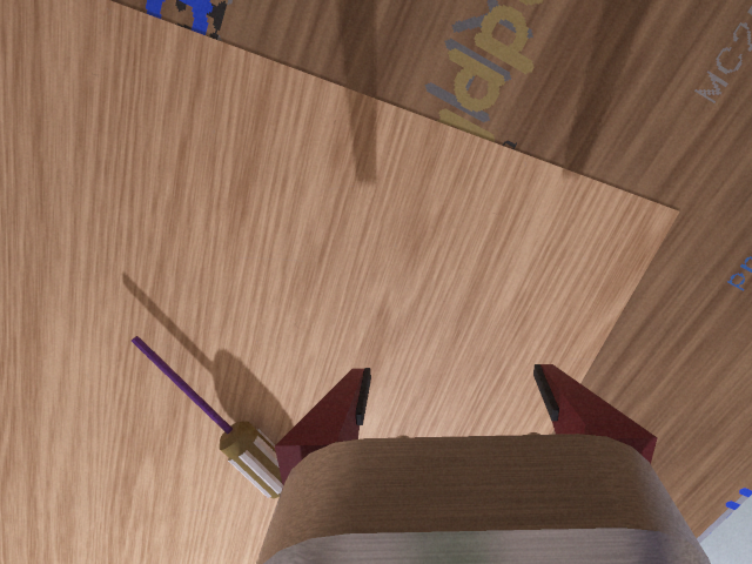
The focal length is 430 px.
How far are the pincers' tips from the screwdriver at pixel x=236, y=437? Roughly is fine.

Distance is 113 millimetres.

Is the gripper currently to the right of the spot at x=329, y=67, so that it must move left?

Yep

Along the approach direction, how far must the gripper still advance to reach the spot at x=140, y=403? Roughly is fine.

Something like 27 millimetres.

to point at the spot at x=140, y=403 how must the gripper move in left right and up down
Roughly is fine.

Translate 155 millimetres left and 38 millimetres down.

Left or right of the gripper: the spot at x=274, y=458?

My answer: left.

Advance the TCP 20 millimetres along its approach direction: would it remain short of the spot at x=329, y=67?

Yep

